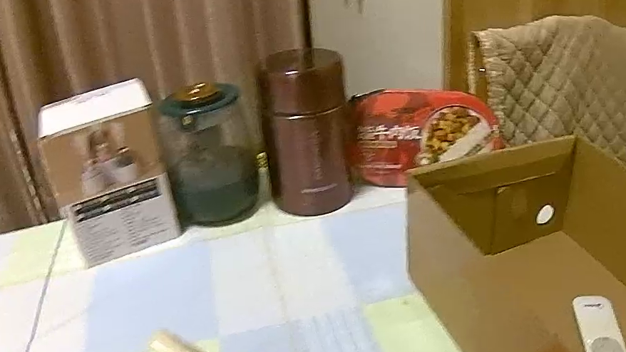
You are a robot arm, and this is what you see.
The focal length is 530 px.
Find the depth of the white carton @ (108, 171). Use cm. 56.0 cm.
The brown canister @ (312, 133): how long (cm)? 21.1 cm.
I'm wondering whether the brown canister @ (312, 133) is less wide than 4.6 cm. No.
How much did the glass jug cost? Can't tell from the photo.
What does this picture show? A table with a checked cloth holds a printed carton, a glass jug with a dark lid, a maroon canister, a red food pack and an open cardboard box with a white remote-like object in it.
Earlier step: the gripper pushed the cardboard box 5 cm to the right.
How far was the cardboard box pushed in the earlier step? It was pushed 5 cm.
